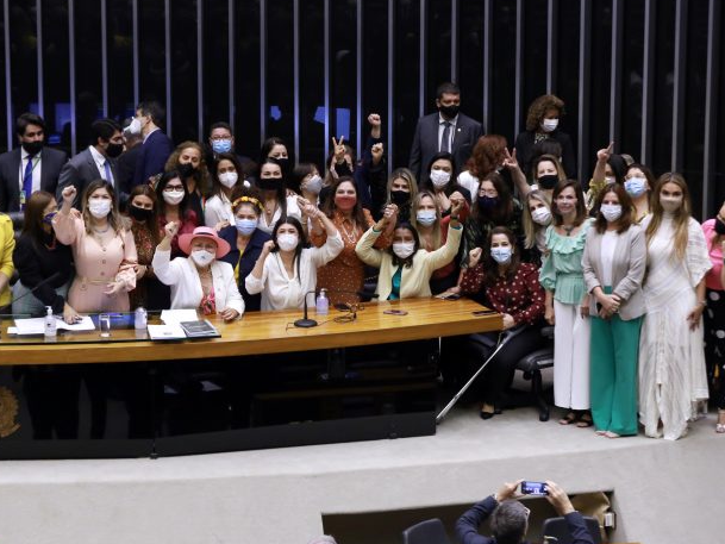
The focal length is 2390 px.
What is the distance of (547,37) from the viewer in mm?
17953

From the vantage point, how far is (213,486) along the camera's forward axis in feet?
40.9

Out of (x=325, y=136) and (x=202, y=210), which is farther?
(x=325, y=136)

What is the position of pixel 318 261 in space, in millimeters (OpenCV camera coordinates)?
(-259, -63, 14064)

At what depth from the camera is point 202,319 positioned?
13145 millimetres

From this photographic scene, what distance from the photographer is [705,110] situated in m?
16.8

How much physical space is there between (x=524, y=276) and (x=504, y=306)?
217 millimetres

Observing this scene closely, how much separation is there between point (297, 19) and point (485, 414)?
15.1ft

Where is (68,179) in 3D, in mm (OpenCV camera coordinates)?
(-1838, -581, 14910)

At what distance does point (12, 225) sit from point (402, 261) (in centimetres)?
236

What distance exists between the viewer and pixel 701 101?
665 inches

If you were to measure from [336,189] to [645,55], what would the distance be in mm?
3773

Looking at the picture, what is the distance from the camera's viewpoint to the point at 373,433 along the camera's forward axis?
13.7m

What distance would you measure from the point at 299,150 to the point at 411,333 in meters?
5.04

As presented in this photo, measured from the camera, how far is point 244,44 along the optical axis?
17.9 m

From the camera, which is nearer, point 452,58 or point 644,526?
point 644,526

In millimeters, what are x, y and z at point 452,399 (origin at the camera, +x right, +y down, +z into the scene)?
(537, 756, 14197)

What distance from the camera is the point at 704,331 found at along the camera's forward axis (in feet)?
46.8

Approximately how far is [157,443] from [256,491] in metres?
0.76

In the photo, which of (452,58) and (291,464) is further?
(452,58)

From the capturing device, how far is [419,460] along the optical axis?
518 inches
